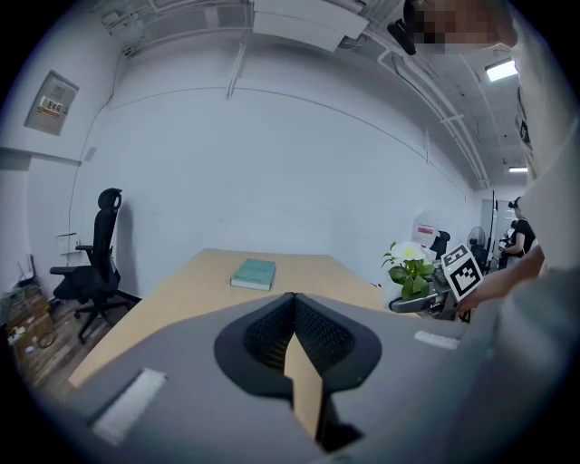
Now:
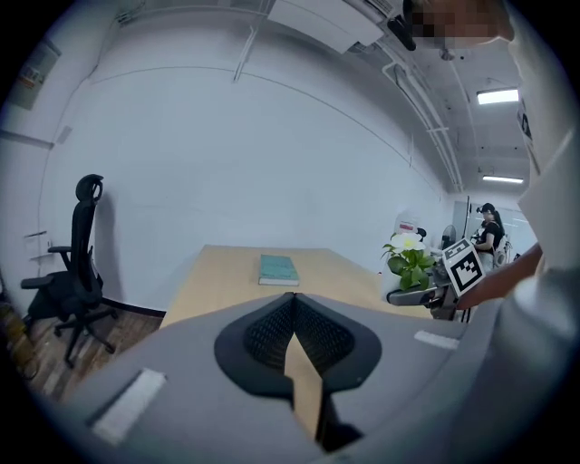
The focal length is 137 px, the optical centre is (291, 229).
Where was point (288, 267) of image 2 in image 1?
[266, 272]
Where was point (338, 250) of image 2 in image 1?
[343, 257]
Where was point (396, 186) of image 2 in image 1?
[411, 185]
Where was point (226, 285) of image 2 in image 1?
[201, 282]
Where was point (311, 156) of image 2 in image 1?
[307, 159]
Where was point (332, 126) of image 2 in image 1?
[329, 126]
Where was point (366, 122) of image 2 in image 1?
[370, 119]
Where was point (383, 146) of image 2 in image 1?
[392, 142]
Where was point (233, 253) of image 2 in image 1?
[226, 256]
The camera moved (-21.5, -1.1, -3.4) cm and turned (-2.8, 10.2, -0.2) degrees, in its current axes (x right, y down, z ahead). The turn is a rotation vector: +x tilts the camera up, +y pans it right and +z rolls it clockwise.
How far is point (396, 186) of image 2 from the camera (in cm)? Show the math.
In image 1: (411, 185)
Lens distortion: too large to triangulate
Estimated depth ≈ 156.5 cm
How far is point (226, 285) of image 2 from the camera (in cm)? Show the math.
In image 1: (201, 282)
Lens distortion: too large to triangulate
Estimated depth ≈ 46.2 cm
